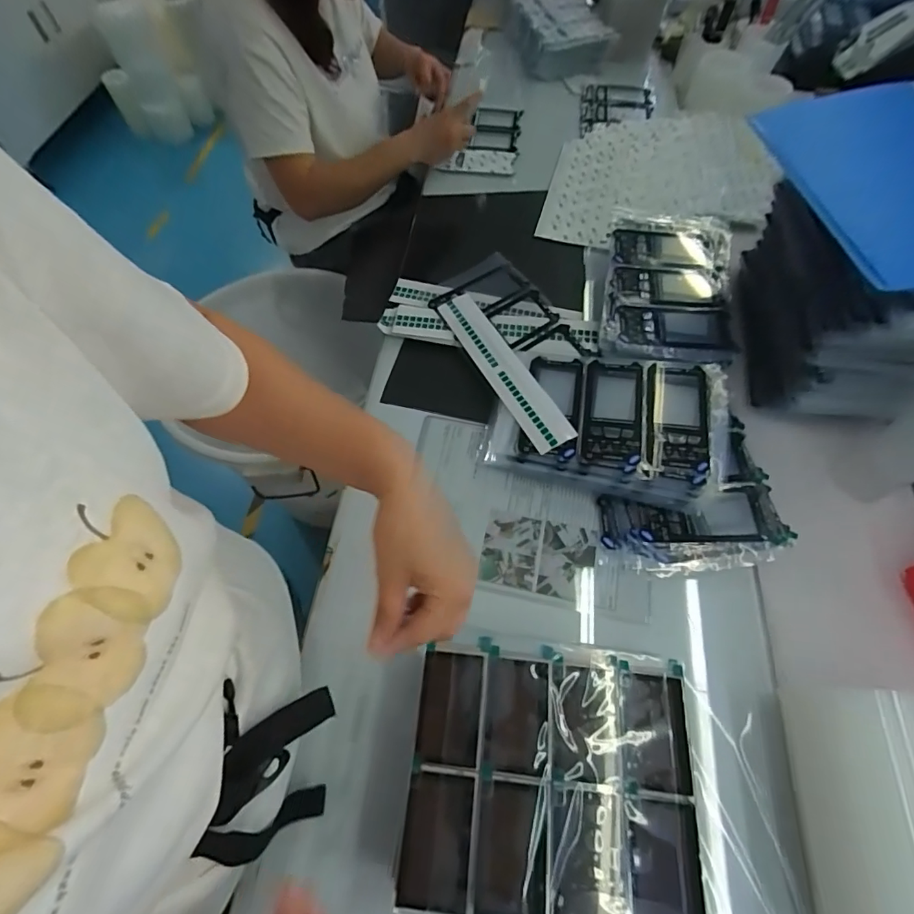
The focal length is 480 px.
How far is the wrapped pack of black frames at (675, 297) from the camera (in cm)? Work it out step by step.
Edge pixels: (665, 218), (665, 359)
Real size ≈ 19.9 cm
Apparent size = 359 − 218 = 141 px
Depth = focal length × real size ÷ apparent size = 480 × 19.9 ÷ 141 = 67.7 cm
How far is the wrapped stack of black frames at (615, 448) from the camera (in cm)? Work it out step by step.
Edge pixels: (488, 425), (728, 437)
Real size ≈ 30.4 cm
Apparent size = √((728 − 488)² + (437 − 425)²) = 240 px
Depth = focal length × real size ÷ apparent size = 480 × 30.4 ÷ 240 = 60.8 cm
